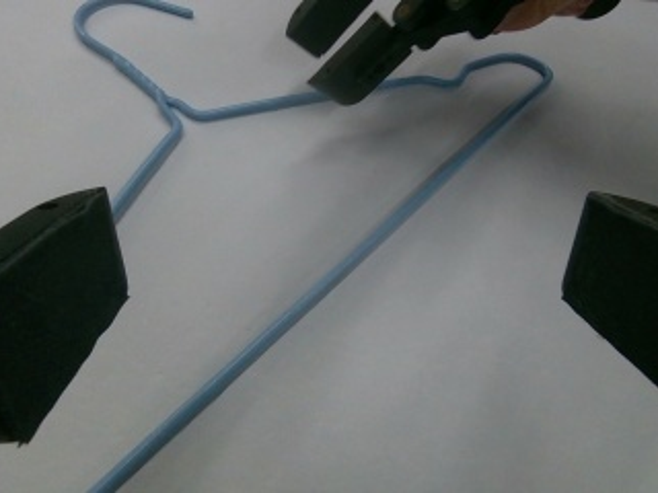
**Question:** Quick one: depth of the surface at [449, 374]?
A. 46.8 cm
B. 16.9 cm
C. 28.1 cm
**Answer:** B

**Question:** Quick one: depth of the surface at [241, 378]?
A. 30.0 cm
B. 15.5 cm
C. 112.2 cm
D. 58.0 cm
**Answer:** B

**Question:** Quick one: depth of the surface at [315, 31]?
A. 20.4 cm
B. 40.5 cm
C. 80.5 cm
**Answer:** A

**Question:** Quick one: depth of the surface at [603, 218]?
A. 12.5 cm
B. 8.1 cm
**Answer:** B

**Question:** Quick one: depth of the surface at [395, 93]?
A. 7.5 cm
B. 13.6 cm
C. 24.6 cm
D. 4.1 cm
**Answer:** C

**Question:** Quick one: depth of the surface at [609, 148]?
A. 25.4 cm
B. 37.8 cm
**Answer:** A

